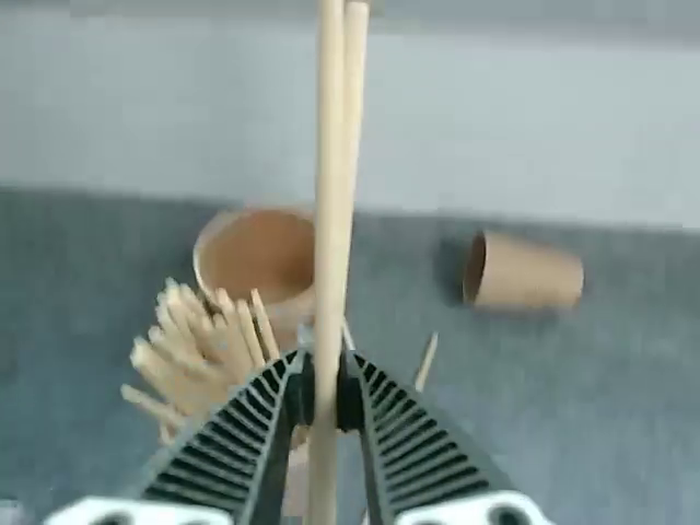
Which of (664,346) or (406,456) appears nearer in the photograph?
(406,456)

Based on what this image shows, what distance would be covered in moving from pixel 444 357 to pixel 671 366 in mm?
194

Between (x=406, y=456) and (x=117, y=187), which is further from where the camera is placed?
(x=117, y=187)

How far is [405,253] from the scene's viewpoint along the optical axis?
52.9 centimetres

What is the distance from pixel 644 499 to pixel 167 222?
529 millimetres

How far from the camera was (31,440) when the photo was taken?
403 millimetres

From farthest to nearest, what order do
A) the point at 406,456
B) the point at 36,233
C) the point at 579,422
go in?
the point at 36,233 > the point at 579,422 > the point at 406,456

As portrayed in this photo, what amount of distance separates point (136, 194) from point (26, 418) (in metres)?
0.283

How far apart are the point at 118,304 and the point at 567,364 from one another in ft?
1.412

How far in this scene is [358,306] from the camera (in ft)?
1.592

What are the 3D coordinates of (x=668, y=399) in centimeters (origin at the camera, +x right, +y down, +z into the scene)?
(25.2, 11.3, 41.0)

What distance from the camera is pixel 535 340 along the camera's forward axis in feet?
1.480

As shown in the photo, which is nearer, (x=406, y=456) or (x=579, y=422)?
(x=406, y=456)

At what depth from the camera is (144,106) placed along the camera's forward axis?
19.58 inches

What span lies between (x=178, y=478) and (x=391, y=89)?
41.8 centimetres

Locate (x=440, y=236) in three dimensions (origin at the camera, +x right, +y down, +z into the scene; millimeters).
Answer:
(84, -29, 544)

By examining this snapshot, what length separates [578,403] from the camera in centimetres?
41.1

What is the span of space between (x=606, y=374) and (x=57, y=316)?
51.6cm

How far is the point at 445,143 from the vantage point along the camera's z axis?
0.486 m

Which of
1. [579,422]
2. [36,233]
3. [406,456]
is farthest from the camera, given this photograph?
[36,233]

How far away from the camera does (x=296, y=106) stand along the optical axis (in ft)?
1.571

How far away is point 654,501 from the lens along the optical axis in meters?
0.360

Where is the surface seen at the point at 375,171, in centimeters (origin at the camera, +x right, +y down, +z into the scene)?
(1.2, -9.7, 52.2)
